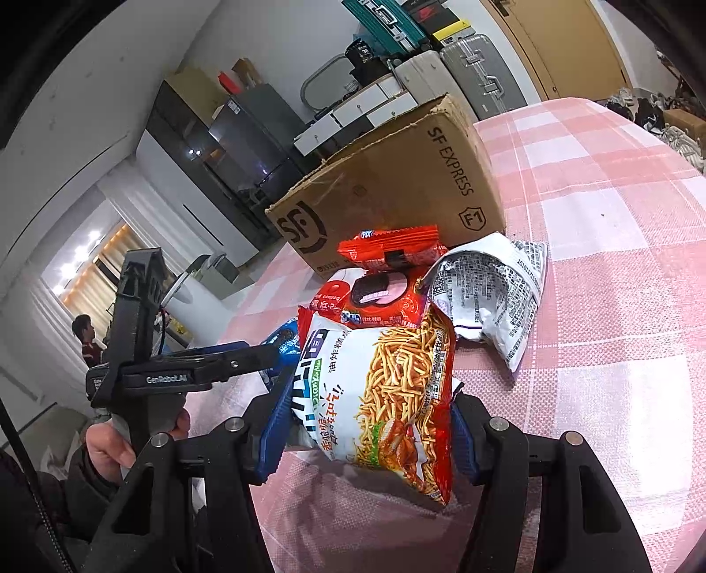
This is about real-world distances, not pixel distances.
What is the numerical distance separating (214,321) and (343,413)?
2.734ft

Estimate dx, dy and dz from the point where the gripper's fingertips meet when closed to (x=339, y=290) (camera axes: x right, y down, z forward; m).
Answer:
(-0.023, -0.051, 0.110)

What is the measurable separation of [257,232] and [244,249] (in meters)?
0.418

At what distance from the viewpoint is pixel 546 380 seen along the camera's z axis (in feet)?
0.356

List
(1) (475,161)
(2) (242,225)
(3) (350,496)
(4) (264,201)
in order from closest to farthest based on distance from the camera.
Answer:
(3) (350,496) → (1) (475,161) → (4) (264,201) → (2) (242,225)

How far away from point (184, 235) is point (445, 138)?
13.598 feet

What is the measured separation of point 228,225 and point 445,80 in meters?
3.027

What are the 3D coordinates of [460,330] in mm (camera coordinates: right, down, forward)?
(54, 14, 146)

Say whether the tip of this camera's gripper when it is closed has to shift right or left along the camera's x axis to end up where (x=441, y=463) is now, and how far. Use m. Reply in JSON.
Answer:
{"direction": "right", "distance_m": 0.025}

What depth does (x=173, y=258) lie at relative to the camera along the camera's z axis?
3084 mm

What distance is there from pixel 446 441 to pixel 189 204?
4.050 meters

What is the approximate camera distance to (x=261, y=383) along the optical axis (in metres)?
0.268

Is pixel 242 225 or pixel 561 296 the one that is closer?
pixel 561 296

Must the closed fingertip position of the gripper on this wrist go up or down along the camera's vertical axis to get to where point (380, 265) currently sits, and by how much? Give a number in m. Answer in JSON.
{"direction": "up", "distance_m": 0.065}

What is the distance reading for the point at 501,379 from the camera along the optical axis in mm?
126

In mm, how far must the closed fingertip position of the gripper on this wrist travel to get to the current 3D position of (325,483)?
81

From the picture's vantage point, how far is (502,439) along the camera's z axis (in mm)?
64

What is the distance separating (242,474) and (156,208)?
4.310 m

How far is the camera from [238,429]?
69 millimetres

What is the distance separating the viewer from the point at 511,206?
0.210m

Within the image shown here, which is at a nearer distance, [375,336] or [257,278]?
[375,336]

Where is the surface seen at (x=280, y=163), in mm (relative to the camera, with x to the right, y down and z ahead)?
(-768, -1310, 2148)

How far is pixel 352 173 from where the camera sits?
0.194m

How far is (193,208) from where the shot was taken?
3012mm

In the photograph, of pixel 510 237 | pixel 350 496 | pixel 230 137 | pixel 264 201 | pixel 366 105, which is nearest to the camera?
pixel 350 496

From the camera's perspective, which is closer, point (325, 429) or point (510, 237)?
point (325, 429)

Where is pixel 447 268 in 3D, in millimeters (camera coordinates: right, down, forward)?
(47, -21, 148)
